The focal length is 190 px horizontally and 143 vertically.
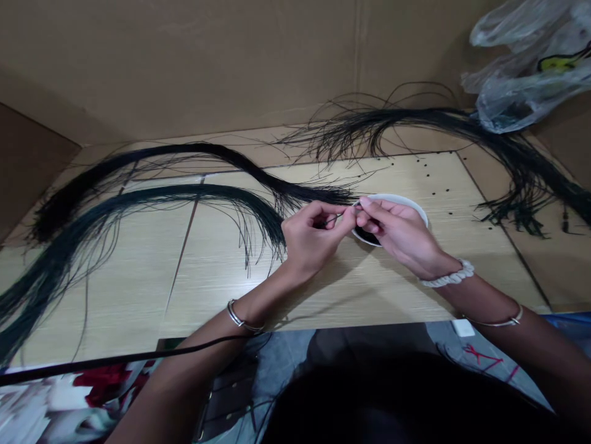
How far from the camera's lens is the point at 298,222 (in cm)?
20.5

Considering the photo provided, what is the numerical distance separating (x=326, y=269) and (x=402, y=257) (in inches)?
5.14

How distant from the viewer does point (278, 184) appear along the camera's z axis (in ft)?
1.321

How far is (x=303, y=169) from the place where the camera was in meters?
0.407

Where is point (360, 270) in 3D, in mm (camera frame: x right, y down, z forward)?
(102, 100, 285)

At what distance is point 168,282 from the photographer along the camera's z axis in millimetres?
357

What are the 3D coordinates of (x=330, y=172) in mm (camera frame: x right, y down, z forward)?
(74, -135, 393)

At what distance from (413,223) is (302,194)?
228 mm

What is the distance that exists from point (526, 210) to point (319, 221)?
0.346 m

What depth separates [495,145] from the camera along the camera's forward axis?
331mm

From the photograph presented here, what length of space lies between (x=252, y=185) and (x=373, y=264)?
12.01 inches

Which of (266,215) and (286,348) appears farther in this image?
(286,348)

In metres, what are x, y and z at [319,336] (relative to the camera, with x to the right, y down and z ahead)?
(0.055, 0.331, 0.413)

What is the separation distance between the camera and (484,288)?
175mm

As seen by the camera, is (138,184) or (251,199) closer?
(251,199)

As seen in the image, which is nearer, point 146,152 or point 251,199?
point 251,199

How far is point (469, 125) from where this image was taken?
0.369 metres

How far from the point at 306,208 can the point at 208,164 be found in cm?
36.2

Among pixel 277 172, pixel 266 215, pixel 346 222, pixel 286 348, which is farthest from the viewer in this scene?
pixel 286 348

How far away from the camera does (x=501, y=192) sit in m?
0.283

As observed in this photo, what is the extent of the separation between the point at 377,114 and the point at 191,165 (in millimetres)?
457

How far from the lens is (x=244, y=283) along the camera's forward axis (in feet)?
1.057

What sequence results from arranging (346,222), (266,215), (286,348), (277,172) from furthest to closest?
(286,348) → (277,172) → (266,215) → (346,222)
